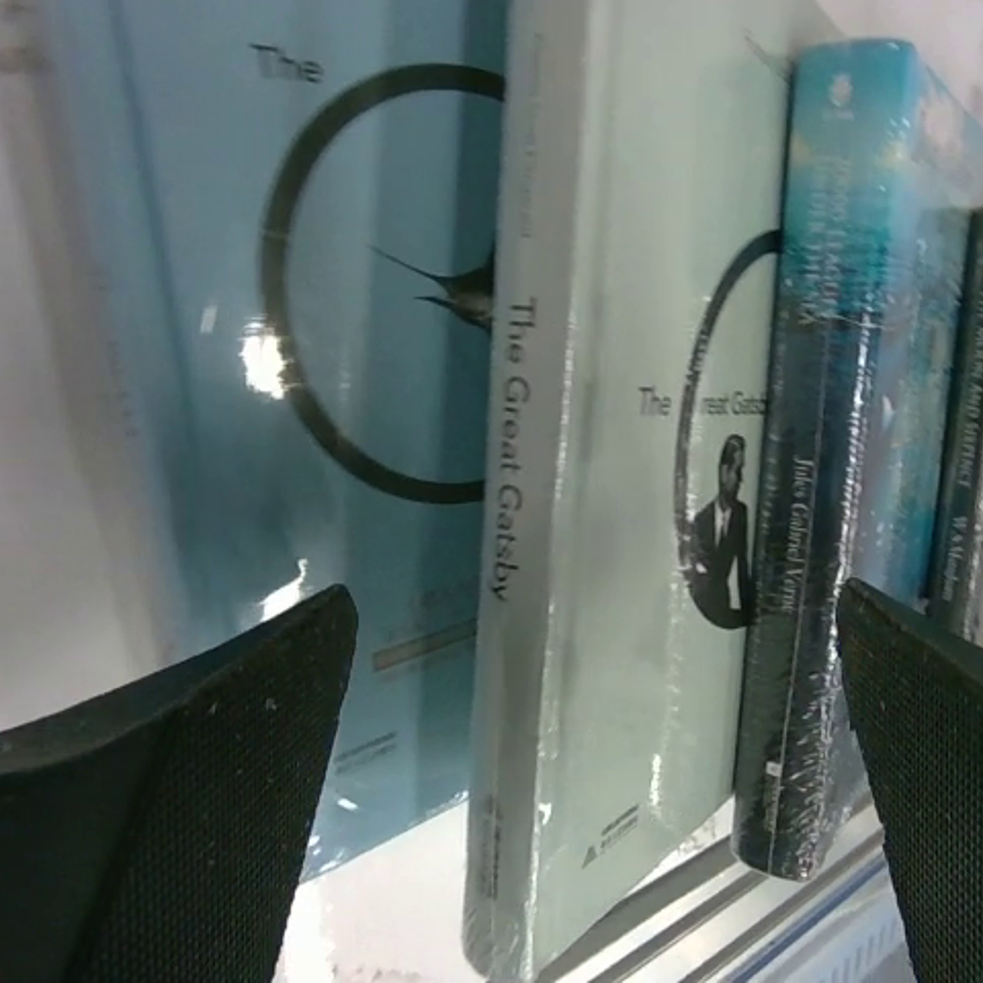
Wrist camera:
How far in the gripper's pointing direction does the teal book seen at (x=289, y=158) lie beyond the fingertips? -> 5.6 cm
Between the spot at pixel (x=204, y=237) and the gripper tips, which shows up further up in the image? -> the spot at pixel (x=204, y=237)
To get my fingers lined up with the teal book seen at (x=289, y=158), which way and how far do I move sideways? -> left 5.4 cm
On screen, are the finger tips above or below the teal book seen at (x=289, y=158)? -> below
